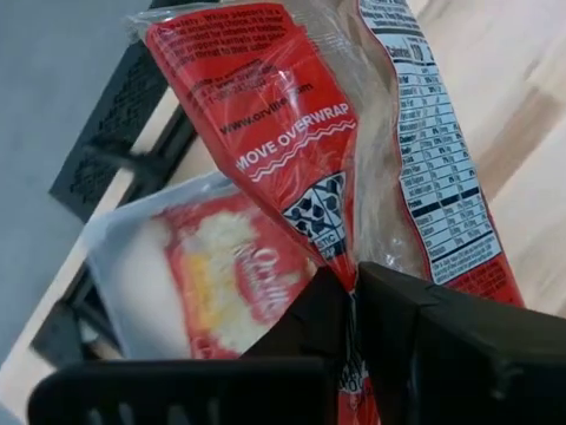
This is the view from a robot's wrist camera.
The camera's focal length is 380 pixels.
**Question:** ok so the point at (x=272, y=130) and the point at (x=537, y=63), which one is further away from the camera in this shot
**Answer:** the point at (x=537, y=63)

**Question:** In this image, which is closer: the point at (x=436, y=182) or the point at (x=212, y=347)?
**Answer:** the point at (x=436, y=182)

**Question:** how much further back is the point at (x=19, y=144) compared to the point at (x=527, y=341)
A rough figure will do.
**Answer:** about 133 cm

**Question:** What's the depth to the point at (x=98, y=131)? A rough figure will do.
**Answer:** about 41 cm

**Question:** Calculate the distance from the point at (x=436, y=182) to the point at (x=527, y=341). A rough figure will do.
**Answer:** about 9 cm

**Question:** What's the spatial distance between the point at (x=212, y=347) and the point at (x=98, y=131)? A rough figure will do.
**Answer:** about 25 cm

